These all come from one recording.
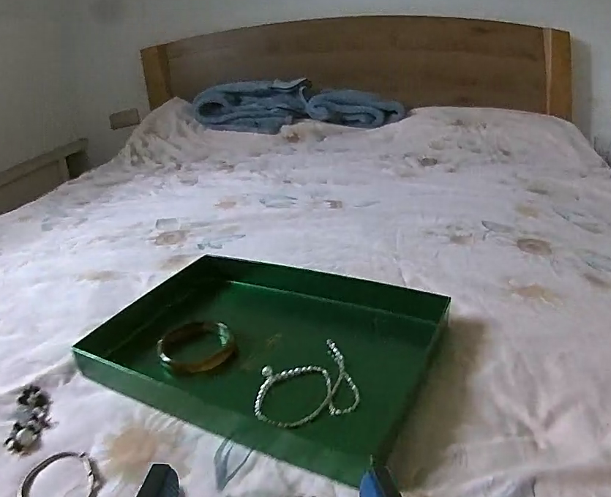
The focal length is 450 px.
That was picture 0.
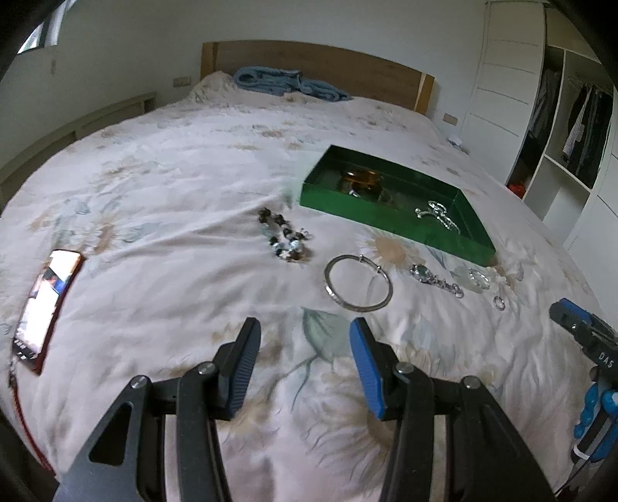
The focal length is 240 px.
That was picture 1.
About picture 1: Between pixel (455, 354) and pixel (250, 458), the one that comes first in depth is pixel (250, 458).
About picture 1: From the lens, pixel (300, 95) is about 121 cm away.
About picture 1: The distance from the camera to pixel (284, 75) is 115 cm.
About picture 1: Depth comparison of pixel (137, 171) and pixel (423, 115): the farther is pixel (423, 115).
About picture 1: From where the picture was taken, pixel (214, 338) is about 17 cm away.
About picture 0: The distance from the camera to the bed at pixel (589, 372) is 34 cm.
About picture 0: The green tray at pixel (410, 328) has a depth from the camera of 43 cm.
